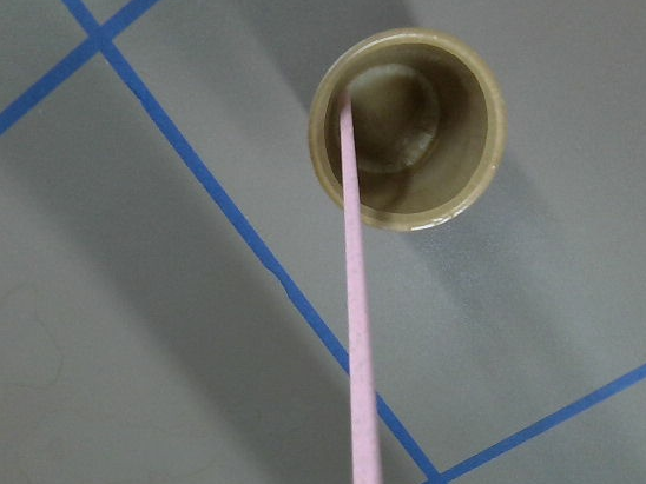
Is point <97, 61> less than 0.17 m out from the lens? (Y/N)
N

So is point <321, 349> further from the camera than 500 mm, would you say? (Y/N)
N

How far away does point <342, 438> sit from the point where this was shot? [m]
roughly 0.411 m

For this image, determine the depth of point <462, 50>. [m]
roughly 0.211 m

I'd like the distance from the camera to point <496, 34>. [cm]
roughly 32.9 cm

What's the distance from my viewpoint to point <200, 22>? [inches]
roughly 13.1 in

